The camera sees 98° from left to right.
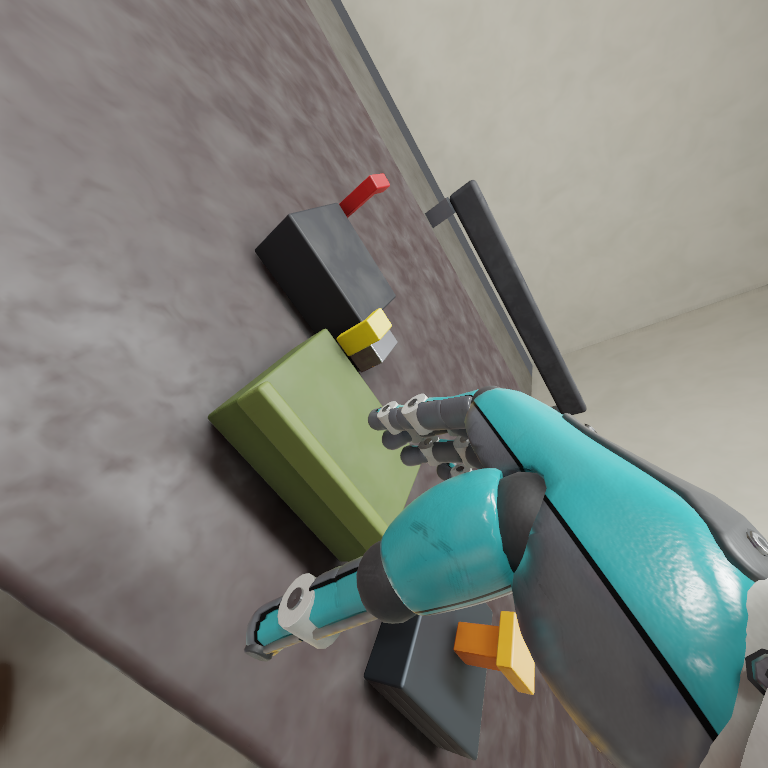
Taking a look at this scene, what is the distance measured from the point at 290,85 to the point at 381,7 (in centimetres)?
487.4

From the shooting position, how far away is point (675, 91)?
3223mm

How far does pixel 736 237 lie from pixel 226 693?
5524 mm

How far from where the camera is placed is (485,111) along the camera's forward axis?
3816mm

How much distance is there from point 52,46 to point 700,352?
4.815 m

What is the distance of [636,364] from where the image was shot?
12.728ft

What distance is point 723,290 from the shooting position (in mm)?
3893

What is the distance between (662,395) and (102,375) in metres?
4.276

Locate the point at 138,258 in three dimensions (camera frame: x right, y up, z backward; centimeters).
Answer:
(-19.2, 9.8, -25.8)

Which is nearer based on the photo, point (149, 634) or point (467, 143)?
point (149, 634)

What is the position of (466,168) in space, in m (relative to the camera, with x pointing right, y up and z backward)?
(1.044, 2.727, -4.175)

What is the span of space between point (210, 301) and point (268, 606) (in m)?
0.280

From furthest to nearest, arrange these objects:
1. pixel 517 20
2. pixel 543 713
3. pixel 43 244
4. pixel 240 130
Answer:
pixel 517 20
pixel 543 713
pixel 240 130
pixel 43 244

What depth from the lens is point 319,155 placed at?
0.518 m

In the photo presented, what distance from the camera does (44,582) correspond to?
0.170 m

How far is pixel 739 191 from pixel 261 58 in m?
5.091

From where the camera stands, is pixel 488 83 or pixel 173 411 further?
pixel 488 83

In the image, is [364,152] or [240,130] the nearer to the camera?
[240,130]

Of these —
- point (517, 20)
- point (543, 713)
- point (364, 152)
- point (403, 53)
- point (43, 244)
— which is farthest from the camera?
point (403, 53)

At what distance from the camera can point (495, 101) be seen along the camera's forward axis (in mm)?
3739

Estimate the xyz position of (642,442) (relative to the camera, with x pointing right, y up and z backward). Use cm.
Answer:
(234.4, -53.0, -299.1)

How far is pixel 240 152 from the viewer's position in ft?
1.259

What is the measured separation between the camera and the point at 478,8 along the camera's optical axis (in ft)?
11.175
